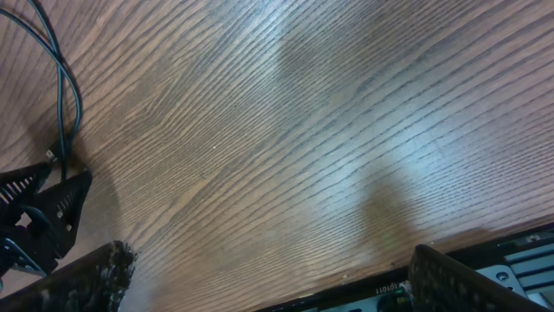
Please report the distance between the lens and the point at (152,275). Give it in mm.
402 millimetres

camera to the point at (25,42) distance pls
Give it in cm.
25.1 centimetres

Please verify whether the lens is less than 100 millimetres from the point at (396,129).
No

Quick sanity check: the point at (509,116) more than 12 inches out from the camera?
No

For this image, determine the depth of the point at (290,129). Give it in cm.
24.8 centimetres

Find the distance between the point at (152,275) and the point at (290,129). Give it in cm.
31.3 centimetres

